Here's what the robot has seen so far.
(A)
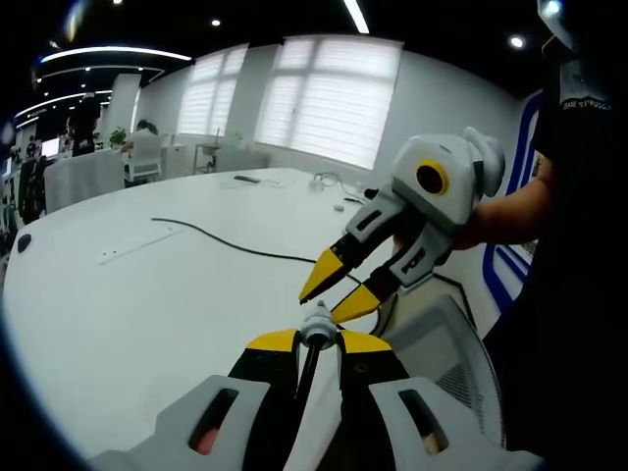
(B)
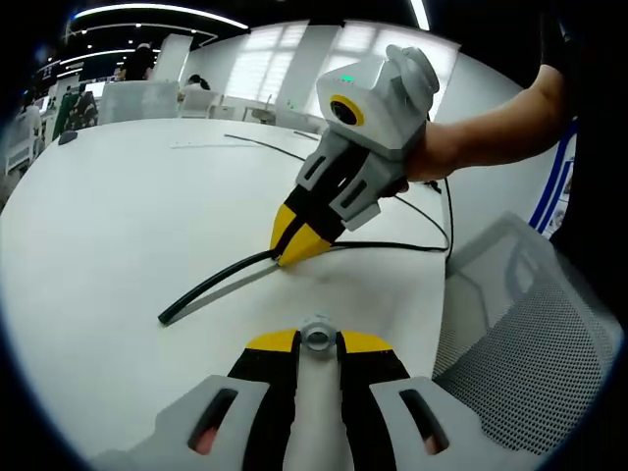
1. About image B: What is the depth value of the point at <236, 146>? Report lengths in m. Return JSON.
{"value_m": 0.50}
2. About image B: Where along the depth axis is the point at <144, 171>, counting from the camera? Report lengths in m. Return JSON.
{"value_m": 0.24}
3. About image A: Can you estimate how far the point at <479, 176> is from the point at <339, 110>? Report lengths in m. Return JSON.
{"value_m": 2.59}
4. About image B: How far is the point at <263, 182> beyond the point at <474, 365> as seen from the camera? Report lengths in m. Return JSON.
{"value_m": 0.21}
